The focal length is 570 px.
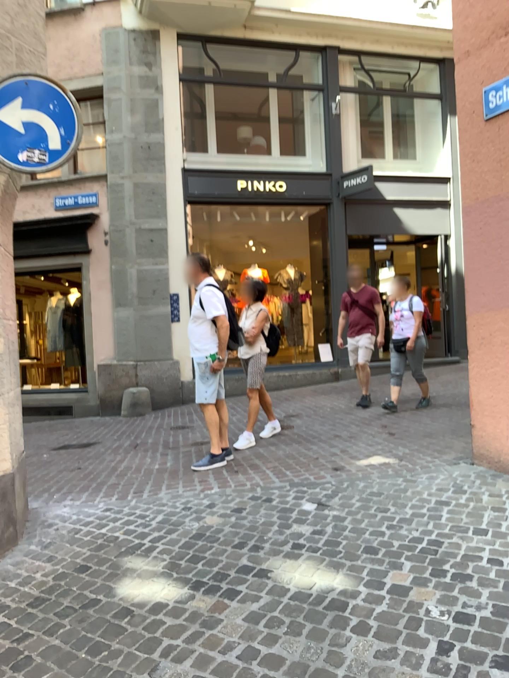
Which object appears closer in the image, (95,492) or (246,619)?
(246,619)

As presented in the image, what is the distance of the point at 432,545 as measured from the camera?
9.34 feet

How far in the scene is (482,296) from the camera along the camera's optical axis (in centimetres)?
388

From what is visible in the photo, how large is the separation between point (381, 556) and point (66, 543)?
179 centimetres

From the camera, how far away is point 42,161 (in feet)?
10.7

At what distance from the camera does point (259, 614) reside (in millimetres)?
2424

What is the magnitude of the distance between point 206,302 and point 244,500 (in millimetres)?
1723

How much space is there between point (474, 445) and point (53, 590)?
288 centimetres

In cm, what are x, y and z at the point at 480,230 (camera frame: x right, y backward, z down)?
(153, -389, -73)

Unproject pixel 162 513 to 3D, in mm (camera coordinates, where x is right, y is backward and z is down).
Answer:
(-597, -3623, 1126)

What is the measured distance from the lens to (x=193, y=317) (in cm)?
477

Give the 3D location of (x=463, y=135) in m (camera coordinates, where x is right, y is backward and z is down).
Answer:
(1.42, -3.88, -1.38)

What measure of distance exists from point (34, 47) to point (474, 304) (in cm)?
343

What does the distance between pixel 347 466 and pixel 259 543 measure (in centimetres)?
136

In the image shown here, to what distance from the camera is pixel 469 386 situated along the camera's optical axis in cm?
406

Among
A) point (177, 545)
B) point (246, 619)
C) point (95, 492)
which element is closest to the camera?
point (246, 619)

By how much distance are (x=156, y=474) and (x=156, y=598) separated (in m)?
1.87

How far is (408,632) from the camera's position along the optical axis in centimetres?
220

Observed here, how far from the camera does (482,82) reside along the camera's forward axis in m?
3.78

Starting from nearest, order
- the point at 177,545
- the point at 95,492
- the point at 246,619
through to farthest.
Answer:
the point at 246,619
the point at 177,545
the point at 95,492

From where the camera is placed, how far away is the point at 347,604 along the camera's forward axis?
2.43 meters
